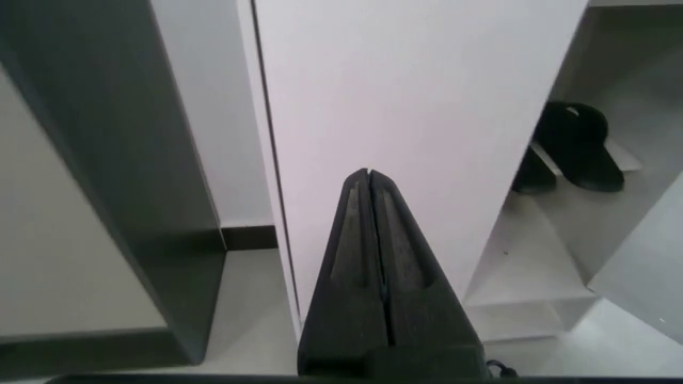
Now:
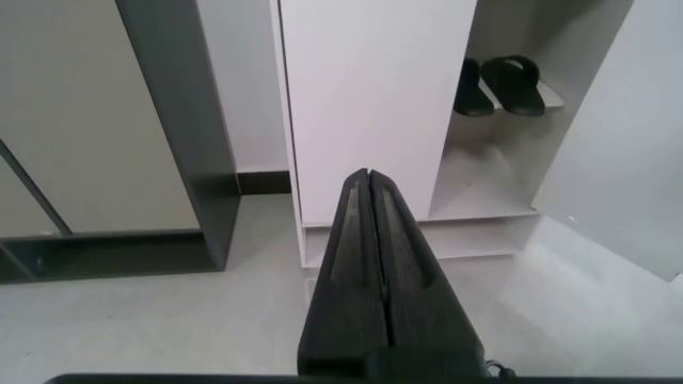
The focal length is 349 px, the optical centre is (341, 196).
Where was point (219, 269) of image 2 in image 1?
[194, 362]
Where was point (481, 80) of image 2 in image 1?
hidden
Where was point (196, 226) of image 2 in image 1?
[163, 323]
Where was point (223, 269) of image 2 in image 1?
[202, 359]
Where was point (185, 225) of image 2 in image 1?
[147, 323]
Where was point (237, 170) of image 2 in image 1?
[221, 224]
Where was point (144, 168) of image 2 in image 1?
[83, 266]
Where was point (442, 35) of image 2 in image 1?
[507, 102]
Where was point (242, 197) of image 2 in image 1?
[228, 254]
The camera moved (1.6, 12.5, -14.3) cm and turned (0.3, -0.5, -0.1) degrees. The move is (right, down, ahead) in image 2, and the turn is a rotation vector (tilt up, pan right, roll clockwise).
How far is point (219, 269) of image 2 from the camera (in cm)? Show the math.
Same point in image 1: (194, 362)
Lens distortion: small
Without the rotation = (194, 362) rotated by (-0.3, 0.5, 0.1) degrees = (197, 363)
Shift in y = 363 - 269 = 94 px
Pixels from centre = 363 - 196 = 167 px
Depth = (focal length · move down - pixels from centre · move ahead) / shift = (349 · 12.5 - 167 · (-14.3)) / 94 = (4362.5 - (-2388.1)) / 94 = 6750.6 / 94 = 71.8 cm
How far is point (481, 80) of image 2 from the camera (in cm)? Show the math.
Same point in image 1: hidden, so can't triangulate
Estimated depth ≈ 64.2 cm
